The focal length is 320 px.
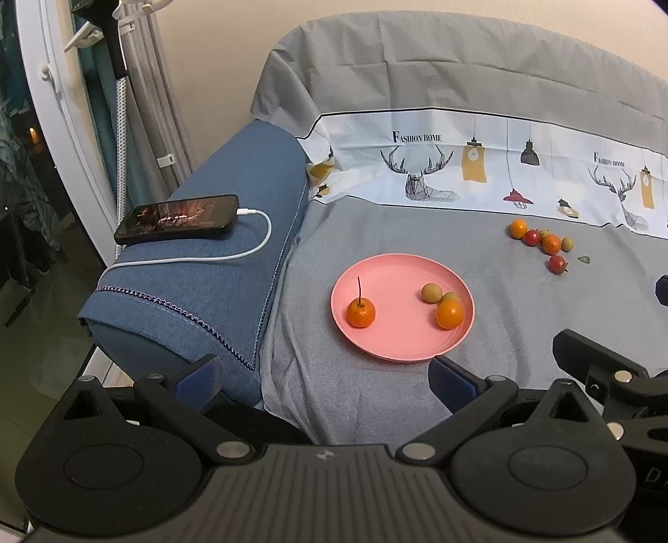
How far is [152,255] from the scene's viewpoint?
313mm

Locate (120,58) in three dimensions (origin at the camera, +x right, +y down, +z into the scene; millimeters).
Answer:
(-499, -512, 489)

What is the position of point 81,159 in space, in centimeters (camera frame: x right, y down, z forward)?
(-82.6, -37.9, 74.5)

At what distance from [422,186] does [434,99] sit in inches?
8.89

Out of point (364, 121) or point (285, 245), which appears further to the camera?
point (364, 121)

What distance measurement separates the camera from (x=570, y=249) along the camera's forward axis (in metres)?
0.501

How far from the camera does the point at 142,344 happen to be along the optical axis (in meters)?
0.253

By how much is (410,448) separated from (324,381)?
1.053 ft

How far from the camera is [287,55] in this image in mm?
642

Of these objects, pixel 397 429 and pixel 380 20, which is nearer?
pixel 397 429

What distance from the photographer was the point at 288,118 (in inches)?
27.44

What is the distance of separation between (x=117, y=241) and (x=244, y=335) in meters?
0.207

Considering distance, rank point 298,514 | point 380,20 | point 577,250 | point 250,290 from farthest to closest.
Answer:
point 380,20, point 577,250, point 250,290, point 298,514

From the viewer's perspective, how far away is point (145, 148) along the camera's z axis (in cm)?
72.9

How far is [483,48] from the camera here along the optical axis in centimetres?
57.7

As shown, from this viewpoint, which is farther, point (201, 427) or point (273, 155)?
point (273, 155)

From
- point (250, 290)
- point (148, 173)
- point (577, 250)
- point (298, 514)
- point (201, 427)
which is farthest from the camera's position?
point (148, 173)

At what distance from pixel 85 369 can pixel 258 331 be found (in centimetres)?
87.5

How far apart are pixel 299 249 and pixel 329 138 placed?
353 millimetres

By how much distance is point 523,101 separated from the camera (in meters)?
0.625

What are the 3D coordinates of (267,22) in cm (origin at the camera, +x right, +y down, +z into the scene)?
(-19.1, -73.9, 70.6)

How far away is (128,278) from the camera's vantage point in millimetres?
287

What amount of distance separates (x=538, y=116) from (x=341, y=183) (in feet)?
1.867
